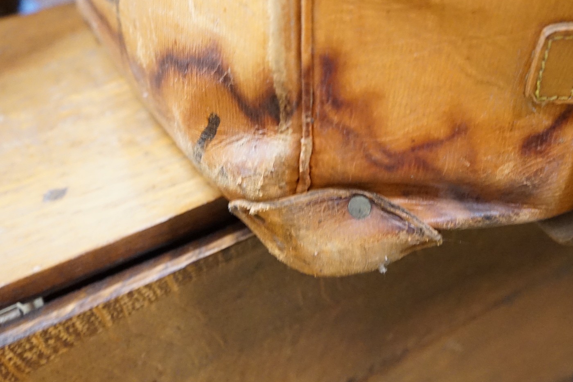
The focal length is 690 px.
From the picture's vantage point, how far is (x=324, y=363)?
59 cm

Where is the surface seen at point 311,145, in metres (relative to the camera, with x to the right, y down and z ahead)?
(0.01, -0.02, 0.37)

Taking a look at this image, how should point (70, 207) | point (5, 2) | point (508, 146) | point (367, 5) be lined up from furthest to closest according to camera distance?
point (5, 2) > point (70, 207) > point (508, 146) > point (367, 5)

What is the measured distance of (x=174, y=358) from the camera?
1.70ft

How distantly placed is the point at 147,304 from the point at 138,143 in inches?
5.0

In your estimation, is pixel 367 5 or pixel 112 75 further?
pixel 112 75

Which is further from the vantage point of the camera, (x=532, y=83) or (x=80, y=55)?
(x=80, y=55)

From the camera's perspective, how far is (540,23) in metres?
0.36

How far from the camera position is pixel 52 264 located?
44 centimetres

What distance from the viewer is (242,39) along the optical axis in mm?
348

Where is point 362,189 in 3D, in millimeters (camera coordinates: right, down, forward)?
(43, -1, 391)

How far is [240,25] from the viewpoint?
0.35 metres

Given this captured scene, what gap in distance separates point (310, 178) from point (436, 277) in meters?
0.26

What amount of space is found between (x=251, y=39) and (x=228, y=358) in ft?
0.94

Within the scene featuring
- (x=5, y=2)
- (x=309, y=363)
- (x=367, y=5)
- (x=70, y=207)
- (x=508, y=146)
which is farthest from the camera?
(x=5, y=2)

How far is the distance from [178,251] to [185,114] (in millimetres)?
110

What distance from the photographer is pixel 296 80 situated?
35cm

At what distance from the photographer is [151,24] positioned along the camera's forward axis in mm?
439

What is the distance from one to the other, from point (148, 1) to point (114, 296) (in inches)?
7.5

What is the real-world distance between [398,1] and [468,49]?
0.17ft

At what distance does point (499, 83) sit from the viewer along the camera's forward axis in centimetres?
37

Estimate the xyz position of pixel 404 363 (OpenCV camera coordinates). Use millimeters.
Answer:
(109, 159, 639)

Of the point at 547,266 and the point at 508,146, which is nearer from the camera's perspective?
the point at 508,146
